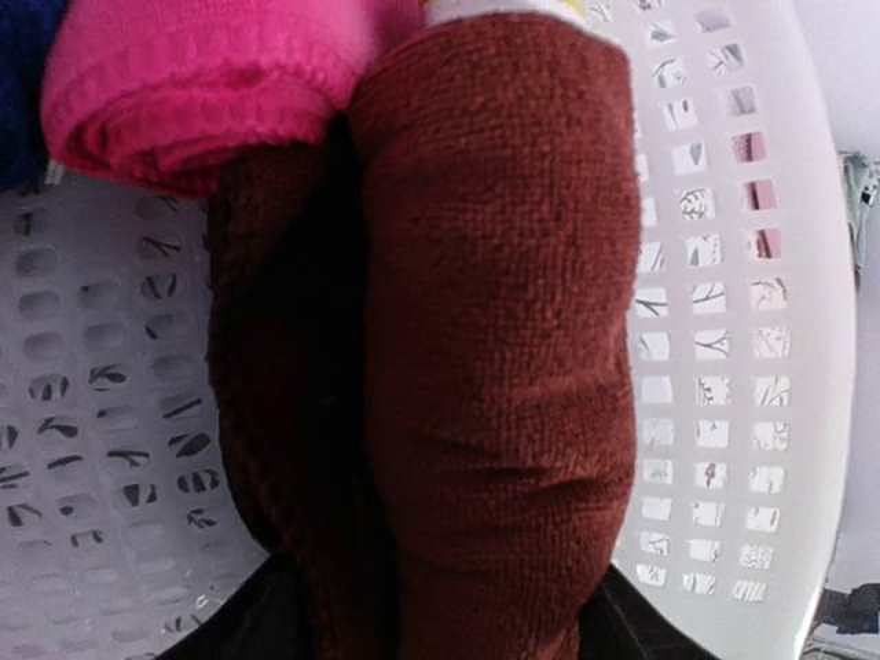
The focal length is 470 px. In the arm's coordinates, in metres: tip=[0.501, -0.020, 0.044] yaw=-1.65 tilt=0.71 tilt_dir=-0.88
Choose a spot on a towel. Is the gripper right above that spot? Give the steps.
Towel: pixel (162, 88)
Going straight down, the gripper lands at: (437, 560)
Error right in the image ≈ -0.055 m
Error up in the image ≈ 0.081 m
Image right, in the arm's axes = (cos(yaw), sin(yaw)) = (cos(-1.65), sin(-1.65)) = (-0.079, -0.997)
Image up, in the arm's axes = (-sin(yaw), cos(yaw)) = (0.997, -0.079)
Move = error right × image right + error up × image up = -0.055 × (-0.079, -0.997) + 0.081 × (0.997, -0.079) = (0.085, 0.048) m
Target = tip + move = (0.501, -0.020) + (0.085, 0.048) = (0.586, 0.028) m
Length of the move = √(0.085² + 0.048²) = 0.098 m
Lined up (within 0.02 m)? 0.098 ≥ 0.02, so no
